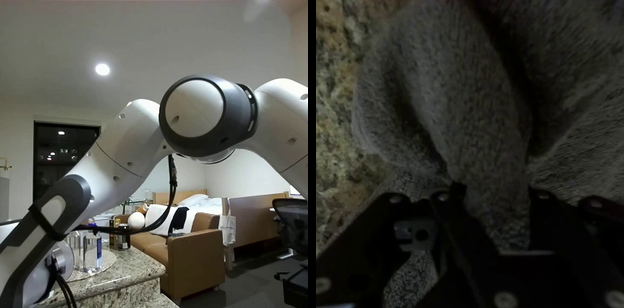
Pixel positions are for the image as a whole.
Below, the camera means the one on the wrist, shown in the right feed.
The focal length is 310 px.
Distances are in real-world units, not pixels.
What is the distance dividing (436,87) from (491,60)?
0.02 meters

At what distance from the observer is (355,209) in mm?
214

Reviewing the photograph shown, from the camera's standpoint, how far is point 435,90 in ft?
0.42

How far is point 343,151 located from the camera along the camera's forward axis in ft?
0.65

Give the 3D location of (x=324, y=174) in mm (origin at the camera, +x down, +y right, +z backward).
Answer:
(14, -97, -201)

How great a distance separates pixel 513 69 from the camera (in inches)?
5.71

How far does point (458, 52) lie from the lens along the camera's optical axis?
125mm

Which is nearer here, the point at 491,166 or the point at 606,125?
the point at 491,166

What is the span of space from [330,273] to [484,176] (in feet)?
0.21

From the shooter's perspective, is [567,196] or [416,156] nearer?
[416,156]

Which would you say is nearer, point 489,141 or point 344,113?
point 489,141

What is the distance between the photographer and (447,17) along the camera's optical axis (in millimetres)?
127

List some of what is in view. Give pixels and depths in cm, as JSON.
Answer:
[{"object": "towel", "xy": [472, 107], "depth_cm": 12.5}]

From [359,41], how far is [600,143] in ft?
0.51

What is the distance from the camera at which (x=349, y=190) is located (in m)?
0.21

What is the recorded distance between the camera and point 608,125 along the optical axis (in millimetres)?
193

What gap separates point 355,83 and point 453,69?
0.09m

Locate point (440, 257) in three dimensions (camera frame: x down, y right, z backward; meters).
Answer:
(0.040, -0.012, -0.122)
